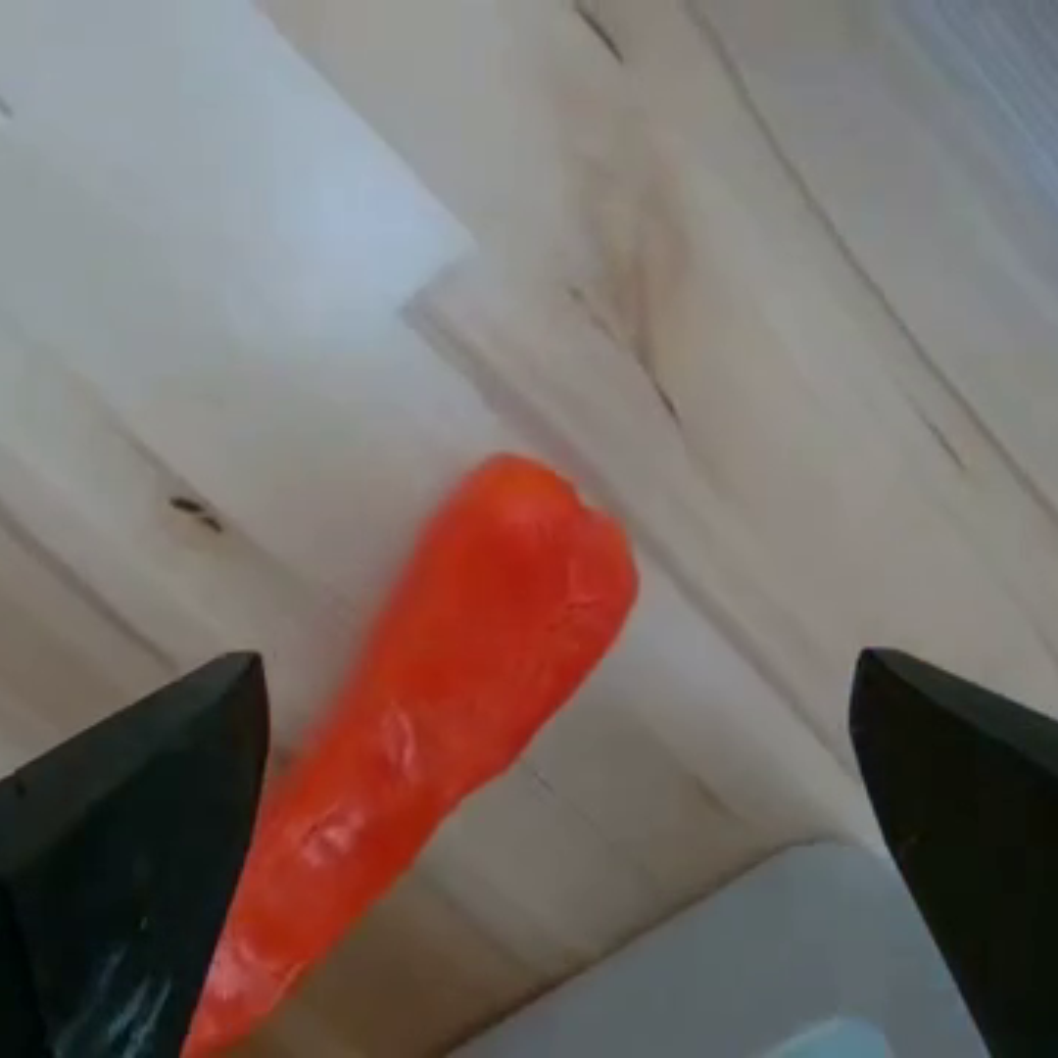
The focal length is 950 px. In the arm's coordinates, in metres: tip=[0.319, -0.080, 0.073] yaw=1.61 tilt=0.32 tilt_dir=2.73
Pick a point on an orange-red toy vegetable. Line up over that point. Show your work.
Orange-red toy vegetable: at (515, 589)
Where the gripper would land: (496, 631)
Offset right in the picture ≈ 0.003 m
Offset up in the picture ≈ 0.007 m
Picture right, in the arm's axes = (cos(yaw), sin(yaw)) = (cos(1.61), sin(1.61)) = (-0.039, 0.999)
Picture up, in the arm's axes = (-sin(yaw), cos(yaw)) = (-0.999, -0.039)
Move = offset right * picture right + offset up * picture up = 0.003 * (-0.039, 0.999) + 0.007 * (-0.999, -0.039) = (-0.007, 0.003) m
Goal = tip + move = (0.319, -0.080) + (-0.007, 0.003) = (0.312, -0.077) m
Distance to move = sqrt((-0.007)^2 + 0.003^2) = 0.008 m
Already lined up (within 0.02 m)? 0.008 < 0.02, so yes
